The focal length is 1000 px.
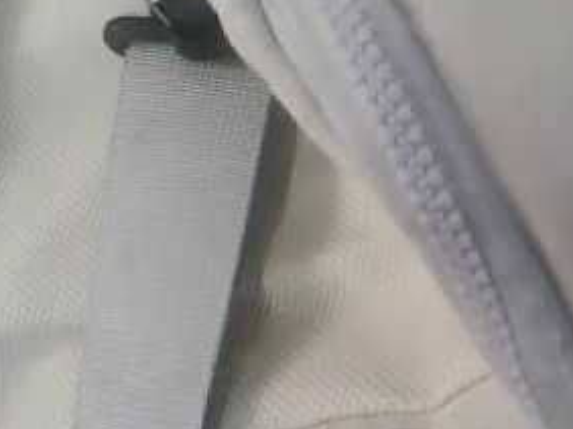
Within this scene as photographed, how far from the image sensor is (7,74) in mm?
298

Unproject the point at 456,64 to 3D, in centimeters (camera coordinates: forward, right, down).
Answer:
(17.7, 3.0, -2.7)

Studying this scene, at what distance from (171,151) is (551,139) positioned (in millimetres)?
126

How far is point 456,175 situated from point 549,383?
39 mm

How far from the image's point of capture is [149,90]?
275 mm

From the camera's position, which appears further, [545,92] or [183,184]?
[183,184]

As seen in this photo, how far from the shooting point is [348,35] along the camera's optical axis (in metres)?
0.17

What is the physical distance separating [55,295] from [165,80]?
0.07m

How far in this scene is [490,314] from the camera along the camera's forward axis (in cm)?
16.9

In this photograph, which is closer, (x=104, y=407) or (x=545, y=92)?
(x=545, y=92)

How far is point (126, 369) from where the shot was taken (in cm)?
26.7

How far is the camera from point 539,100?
0.18 metres

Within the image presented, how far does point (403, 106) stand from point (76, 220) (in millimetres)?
153

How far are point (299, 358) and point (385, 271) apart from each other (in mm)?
32

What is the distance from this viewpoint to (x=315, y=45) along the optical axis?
0.18 meters

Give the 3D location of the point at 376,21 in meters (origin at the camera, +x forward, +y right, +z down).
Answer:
(0.175, 0.016, -0.034)

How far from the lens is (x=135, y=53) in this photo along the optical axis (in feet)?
0.91

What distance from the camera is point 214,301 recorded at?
0.860ft

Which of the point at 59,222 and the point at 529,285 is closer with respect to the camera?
the point at 529,285

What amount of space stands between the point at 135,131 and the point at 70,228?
39 millimetres

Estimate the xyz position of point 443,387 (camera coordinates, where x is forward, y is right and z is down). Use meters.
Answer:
(0.242, 0.038, 0.042)
